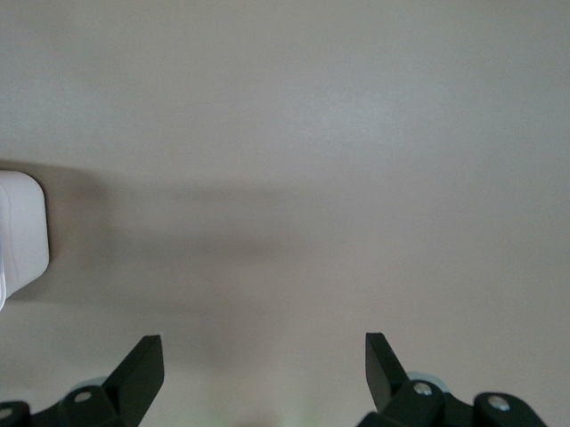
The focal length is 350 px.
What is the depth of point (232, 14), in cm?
53.8
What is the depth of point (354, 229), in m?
0.600
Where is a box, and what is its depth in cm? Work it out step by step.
Pixel: (18, 232)
Edge pixels: (24, 173), (24, 286)
Span in the image = 286 − 173 = 113 px
Physical span ≈ 18.4 cm
Distance from the camera = focal length × physical span / span in the image = 350 × 18.4 / 113 = 57.0 cm
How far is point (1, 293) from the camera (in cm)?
48.8
